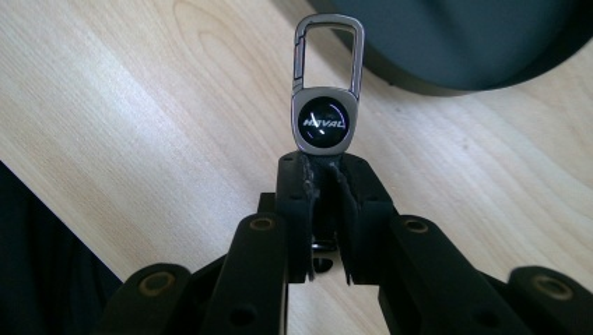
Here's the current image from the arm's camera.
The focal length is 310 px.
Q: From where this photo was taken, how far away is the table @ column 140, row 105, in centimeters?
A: 17.6
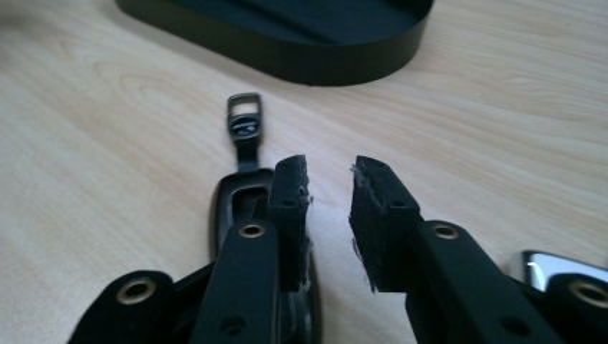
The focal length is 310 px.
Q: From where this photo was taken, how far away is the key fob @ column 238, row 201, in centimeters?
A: 13.2
